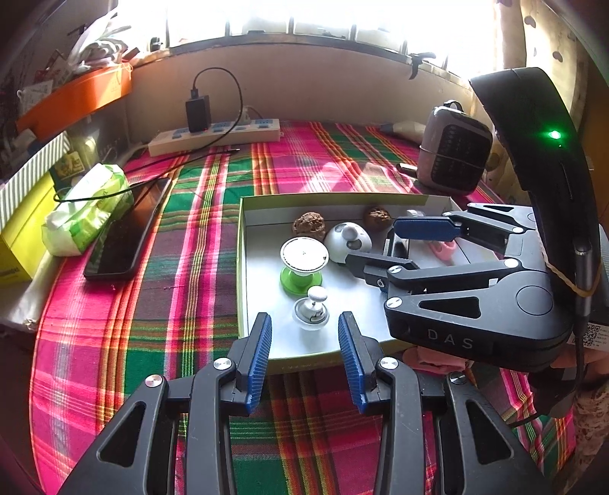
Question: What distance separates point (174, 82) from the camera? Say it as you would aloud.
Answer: Fourteen inches

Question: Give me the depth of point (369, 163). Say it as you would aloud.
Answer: Thirteen inches

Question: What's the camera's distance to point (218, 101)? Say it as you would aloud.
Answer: Sixteen inches

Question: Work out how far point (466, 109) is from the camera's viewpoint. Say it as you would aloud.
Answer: Eighteen inches

